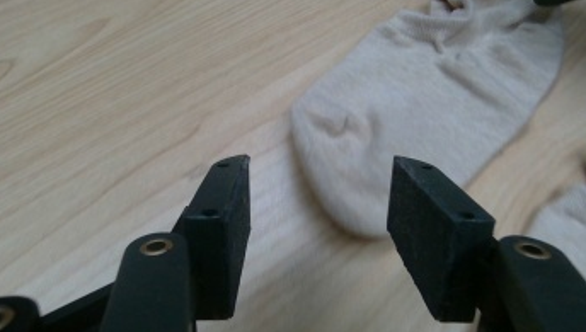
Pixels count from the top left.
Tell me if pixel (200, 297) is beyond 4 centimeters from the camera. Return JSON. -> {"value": true}
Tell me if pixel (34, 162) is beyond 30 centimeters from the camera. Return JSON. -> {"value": false}
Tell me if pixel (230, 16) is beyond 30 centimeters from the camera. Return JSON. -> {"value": false}
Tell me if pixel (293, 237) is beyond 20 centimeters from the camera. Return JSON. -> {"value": false}
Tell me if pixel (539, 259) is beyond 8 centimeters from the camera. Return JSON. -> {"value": false}
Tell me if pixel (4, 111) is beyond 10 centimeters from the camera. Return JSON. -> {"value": true}
